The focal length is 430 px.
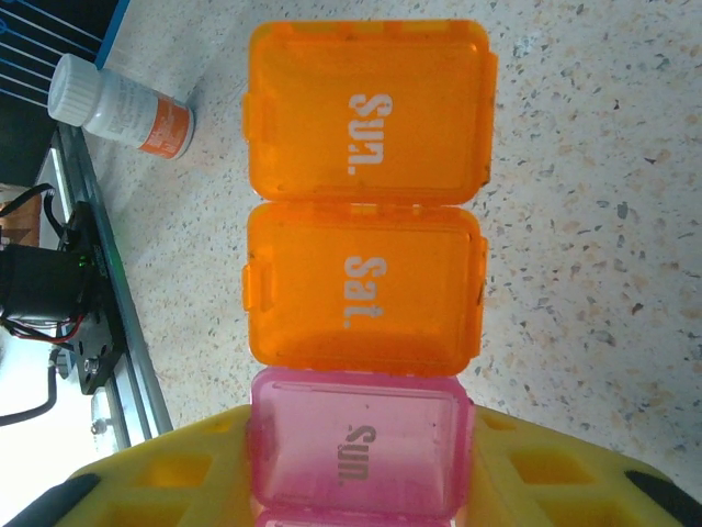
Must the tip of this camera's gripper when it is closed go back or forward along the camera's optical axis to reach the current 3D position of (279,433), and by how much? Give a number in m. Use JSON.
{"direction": "back", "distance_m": 0.017}

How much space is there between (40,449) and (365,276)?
0.524m

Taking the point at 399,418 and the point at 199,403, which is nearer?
the point at 399,418

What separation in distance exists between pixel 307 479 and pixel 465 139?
6.4cm

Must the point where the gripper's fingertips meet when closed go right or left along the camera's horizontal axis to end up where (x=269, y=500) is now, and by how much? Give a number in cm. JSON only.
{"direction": "left", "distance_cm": 1.7}

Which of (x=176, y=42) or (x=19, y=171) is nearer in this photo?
(x=176, y=42)

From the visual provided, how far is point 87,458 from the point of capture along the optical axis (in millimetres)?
358

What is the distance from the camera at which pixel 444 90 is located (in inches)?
2.63

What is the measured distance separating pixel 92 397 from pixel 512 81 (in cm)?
39.1

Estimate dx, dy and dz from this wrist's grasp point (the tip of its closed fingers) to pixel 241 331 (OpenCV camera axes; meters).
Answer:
(-0.064, 0.001, 0.149)

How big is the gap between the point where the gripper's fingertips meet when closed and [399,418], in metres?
0.022

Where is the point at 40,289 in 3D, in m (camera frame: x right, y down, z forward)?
(-0.247, 0.017, 0.336)

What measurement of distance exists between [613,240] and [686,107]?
0.138 ft

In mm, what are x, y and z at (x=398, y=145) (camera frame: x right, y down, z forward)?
(7, -20, 68)

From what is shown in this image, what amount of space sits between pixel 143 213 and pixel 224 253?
0.133 metres

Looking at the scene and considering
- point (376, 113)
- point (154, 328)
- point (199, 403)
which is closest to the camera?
point (376, 113)

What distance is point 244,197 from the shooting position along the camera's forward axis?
26.0cm

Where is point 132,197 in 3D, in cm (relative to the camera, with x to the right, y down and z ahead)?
(-19.3, -6.2, 37.3)

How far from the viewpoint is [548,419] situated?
133 mm

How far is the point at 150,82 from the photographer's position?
15.14 inches

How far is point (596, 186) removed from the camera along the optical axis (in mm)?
134

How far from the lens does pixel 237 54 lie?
29.2 cm

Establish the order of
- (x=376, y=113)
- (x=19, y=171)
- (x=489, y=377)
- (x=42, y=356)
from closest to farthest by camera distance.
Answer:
(x=376, y=113), (x=489, y=377), (x=42, y=356), (x=19, y=171)

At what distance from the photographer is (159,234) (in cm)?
32.7

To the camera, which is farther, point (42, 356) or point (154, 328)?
point (42, 356)

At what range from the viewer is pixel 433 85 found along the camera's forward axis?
6.7cm

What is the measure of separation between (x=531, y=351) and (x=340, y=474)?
88 millimetres
